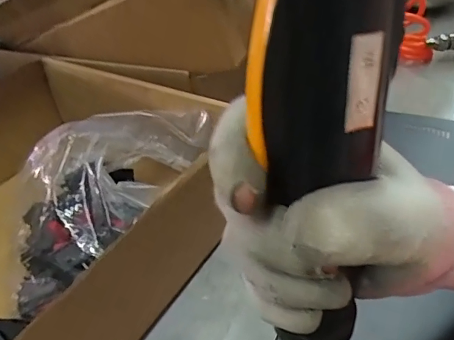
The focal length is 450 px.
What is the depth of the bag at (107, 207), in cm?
38.1
